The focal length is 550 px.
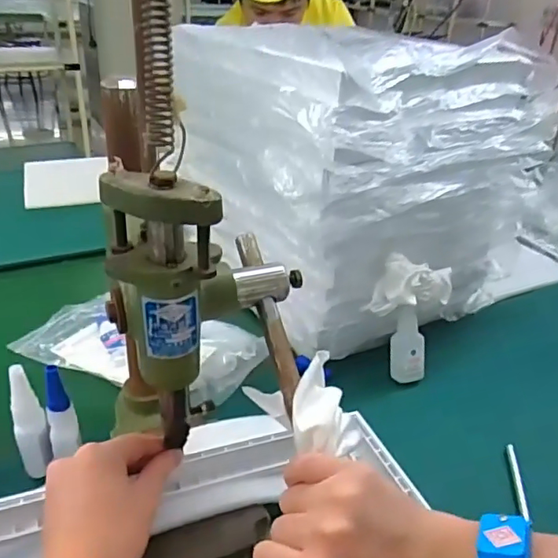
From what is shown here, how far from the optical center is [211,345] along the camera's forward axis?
610 millimetres

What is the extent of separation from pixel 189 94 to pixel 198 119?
32 mm

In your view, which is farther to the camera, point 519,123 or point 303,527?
point 519,123

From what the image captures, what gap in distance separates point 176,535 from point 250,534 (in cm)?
5.4

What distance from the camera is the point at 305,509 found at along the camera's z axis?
1.086 ft

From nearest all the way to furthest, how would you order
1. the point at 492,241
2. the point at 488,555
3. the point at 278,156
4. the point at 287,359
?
the point at 488,555, the point at 287,359, the point at 278,156, the point at 492,241

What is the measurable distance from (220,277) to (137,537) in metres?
0.173

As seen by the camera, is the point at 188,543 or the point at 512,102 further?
the point at 512,102

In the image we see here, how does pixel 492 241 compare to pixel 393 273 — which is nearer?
pixel 393 273

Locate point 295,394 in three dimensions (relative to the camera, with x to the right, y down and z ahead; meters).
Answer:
(0.011, 0.077, 0.363)

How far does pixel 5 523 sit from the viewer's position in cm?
37.9

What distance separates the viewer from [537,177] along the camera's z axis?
997 mm

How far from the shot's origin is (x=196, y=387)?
537 mm

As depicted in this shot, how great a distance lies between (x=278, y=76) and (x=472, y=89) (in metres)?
0.191

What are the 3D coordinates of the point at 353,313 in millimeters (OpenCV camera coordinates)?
(76, 36, 565)

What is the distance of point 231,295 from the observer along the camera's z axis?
37.3 centimetres

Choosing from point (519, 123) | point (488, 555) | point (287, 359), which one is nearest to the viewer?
point (488, 555)

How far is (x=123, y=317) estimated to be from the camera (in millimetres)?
348

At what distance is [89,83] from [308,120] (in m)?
2.355

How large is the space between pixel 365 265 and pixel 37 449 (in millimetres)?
348

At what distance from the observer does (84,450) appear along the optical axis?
13.73 inches

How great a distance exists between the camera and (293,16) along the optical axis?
3.950 ft

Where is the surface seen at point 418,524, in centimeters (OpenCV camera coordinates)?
(8.3, 14.7, 32.7)
